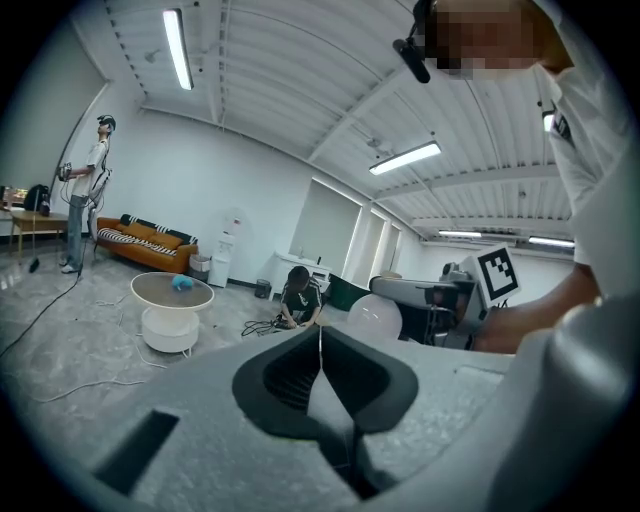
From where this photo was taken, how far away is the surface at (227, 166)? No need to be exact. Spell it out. two hundred twenty-nine centimetres
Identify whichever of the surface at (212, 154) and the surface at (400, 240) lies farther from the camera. the surface at (400, 240)
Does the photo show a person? yes
